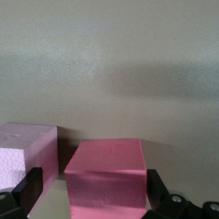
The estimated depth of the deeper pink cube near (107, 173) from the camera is 12.6 centimeters.
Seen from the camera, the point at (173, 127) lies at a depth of 17.5 centimeters.
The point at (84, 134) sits 18.5 centimeters from the camera.
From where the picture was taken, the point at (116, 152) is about 15.3 centimeters away.
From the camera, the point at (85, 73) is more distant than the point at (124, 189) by 4.4 centimeters.
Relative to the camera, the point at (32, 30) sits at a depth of 16.8 centimeters.
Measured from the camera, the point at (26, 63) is 17.5 centimeters away.
